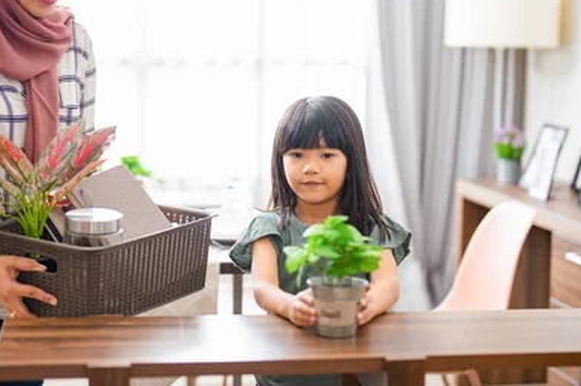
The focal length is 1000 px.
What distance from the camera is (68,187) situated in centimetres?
155

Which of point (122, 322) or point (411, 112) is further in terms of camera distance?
point (411, 112)

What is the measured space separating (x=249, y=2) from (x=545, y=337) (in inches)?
115

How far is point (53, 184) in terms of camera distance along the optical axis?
1.58 metres

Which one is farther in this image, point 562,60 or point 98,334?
point 562,60

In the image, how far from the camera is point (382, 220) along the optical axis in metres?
1.92

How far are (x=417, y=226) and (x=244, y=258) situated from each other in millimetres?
2514

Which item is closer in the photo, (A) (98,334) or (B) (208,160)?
(A) (98,334)

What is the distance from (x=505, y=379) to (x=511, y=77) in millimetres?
1317

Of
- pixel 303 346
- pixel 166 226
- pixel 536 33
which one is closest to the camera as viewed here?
pixel 303 346

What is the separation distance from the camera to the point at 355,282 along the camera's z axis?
1.46 meters

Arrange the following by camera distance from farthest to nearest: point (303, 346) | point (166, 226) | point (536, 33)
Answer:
1. point (536, 33)
2. point (166, 226)
3. point (303, 346)

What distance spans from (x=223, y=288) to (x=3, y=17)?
8.35ft

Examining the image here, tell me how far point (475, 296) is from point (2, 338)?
1749 millimetres

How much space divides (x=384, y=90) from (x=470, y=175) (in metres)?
0.55

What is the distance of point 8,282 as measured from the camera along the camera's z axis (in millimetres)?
1554

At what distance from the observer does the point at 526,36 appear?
3696 mm

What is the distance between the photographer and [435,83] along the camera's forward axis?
4.31m

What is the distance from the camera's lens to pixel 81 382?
3.79m

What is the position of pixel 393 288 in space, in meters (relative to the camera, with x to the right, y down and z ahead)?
(0.18, 0.16, 1.73)

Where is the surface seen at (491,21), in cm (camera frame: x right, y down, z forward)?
(75, -64, 371)

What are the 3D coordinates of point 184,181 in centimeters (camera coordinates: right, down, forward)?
(-45, -5, 424)

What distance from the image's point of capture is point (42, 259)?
1.57 metres
